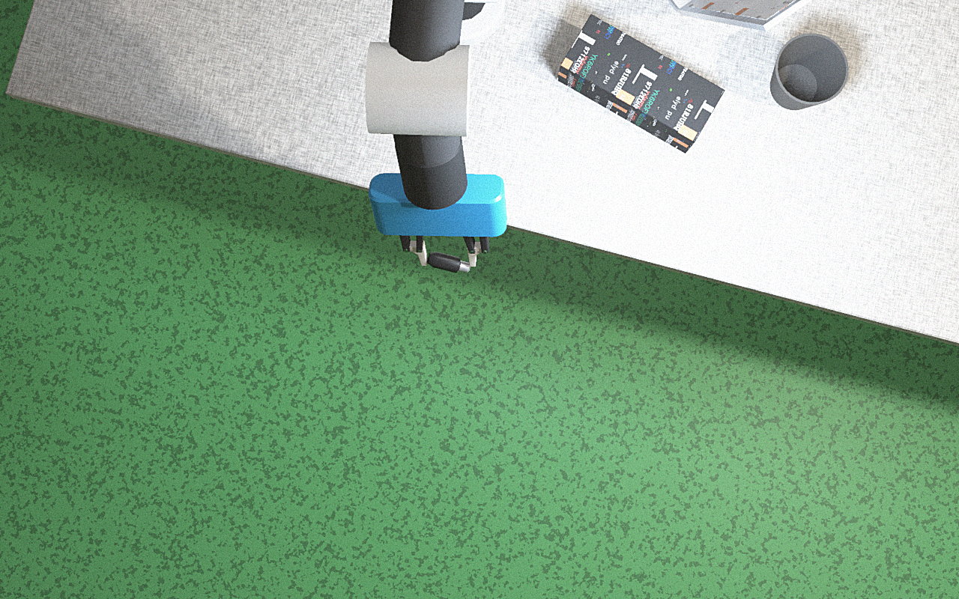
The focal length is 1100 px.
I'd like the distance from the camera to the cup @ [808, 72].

1.40 m

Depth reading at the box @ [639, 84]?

1.34 m

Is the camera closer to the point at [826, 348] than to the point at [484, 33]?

no

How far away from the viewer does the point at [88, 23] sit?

1.41 m

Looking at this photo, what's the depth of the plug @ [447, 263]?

1.26 m

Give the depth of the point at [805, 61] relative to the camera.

1.39 m

